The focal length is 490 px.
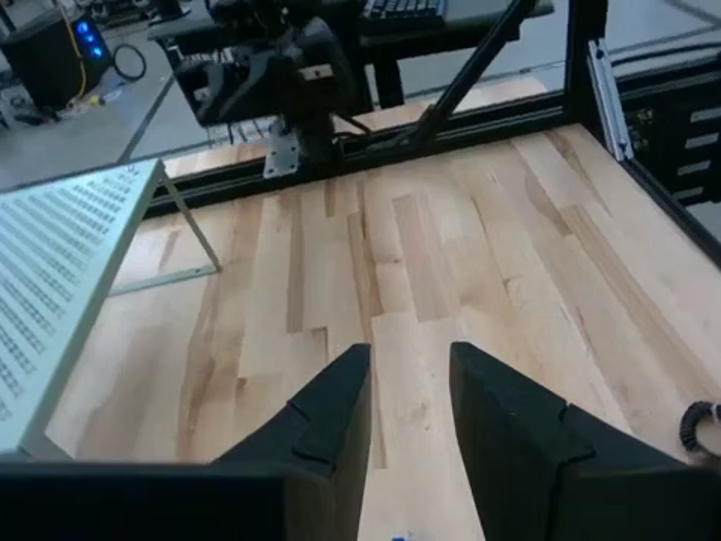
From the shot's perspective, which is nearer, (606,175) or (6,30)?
(606,175)

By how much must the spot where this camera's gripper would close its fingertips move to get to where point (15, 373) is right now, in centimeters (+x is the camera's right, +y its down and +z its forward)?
(-22.3, 4.3, 18.9)

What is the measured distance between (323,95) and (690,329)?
379 mm

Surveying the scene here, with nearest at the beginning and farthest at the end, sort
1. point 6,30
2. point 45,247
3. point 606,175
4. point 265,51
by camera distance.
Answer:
point 45,247 < point 265,51 < point 606,175 < point 6,30

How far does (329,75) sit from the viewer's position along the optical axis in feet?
1.462

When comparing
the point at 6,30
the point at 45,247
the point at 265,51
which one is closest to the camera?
the point at 45,247

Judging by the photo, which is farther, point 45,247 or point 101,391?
point 101,391

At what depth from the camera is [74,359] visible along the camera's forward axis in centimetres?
30.8

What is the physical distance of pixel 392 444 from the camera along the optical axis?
1.226 feet

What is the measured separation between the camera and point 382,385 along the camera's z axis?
16.33 inches

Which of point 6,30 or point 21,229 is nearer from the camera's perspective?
point 21,229

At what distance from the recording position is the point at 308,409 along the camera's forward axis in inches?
2.84

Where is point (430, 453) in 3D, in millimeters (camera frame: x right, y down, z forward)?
(52, 137, 361)

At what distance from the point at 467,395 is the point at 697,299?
0.416m

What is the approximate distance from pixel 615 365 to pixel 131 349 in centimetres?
46.6

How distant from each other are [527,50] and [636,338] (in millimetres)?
2718

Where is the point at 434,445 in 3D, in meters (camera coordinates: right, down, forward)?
(0.056, 0.132, 0.365)

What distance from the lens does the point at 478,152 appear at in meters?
0.658

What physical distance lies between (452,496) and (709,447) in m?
0.176

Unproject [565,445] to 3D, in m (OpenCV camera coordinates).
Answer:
(0.026, 0.022, 0.062)

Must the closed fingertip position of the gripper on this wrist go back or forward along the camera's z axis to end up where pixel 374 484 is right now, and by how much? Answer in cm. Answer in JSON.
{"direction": "forward", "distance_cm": 24.3}

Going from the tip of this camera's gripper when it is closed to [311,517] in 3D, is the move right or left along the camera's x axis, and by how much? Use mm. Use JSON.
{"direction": "left", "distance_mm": 16}

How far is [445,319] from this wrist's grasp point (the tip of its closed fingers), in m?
0.352

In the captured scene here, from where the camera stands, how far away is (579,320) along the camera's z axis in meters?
0.419

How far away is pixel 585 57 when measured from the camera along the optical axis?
0.603 metres

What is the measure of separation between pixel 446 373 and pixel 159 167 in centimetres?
33.7

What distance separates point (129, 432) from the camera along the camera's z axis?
1.433ft
